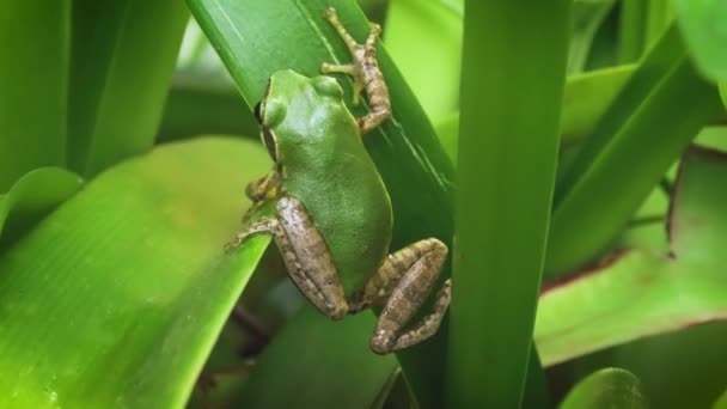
How far off is the green leaf near (627, 154) from whoever took this picture? Measure in centimetres. Number only.
Answer:
23
Distance from camera to pixel (610, 148) minus distance to pixel (488, 47): what is it? Measure in centimetres. Number only.
Answer:
6
Pixel (150, 233) is how far from the camera? Measure in centimetres. Number only.
Answer:
21
Judge whether pixel (91, 147) lies more than 38 cm away from the camera.
Answer:
nope
